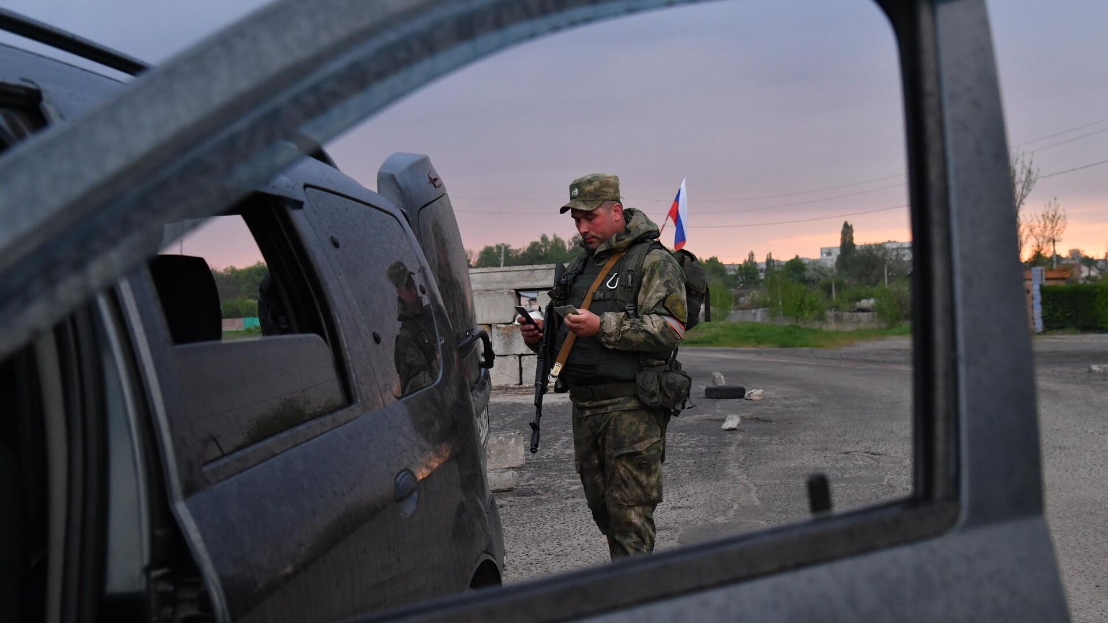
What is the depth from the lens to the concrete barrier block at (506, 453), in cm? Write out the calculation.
Opposite edges: (487, 450), (525, 450)
Real size across the view ≈ 27.7 cm
Size in the image = 525 - 487 = 38 px
Focal length ≈ 930 px
Depth = focal length * real size / size in the image = 930 * 27.7 / 38 = 677.9 cm
